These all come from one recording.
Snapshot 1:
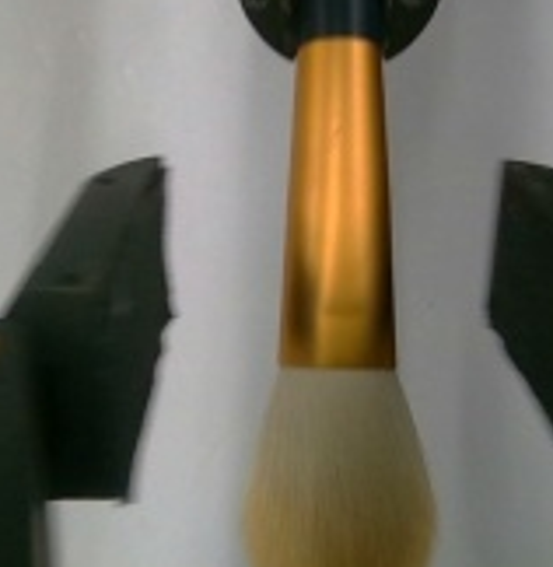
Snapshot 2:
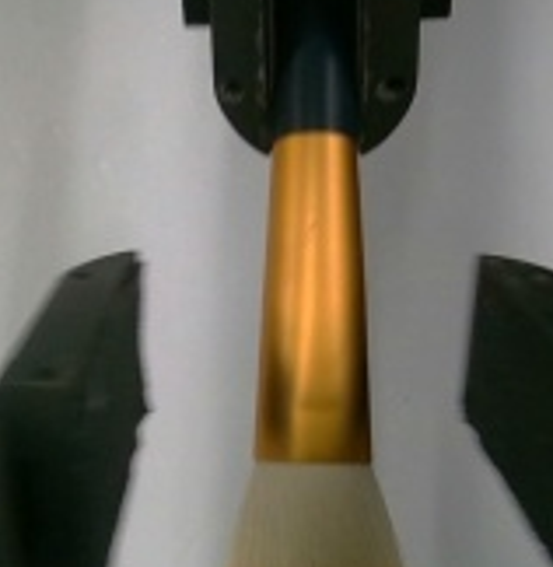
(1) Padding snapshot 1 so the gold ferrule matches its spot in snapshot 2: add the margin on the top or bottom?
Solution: top
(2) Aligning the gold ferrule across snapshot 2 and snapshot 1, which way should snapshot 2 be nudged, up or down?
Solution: up
